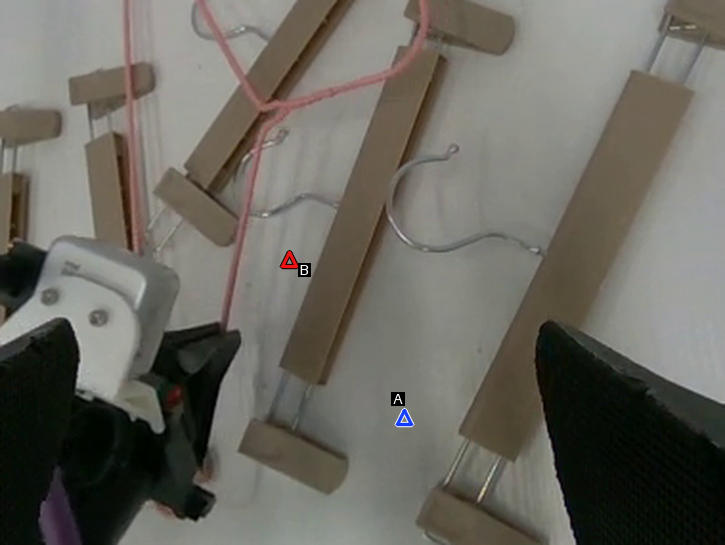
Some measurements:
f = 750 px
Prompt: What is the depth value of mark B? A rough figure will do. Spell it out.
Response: forty-three centimetres

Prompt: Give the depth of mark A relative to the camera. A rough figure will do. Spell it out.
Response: thirty-nine centimetres

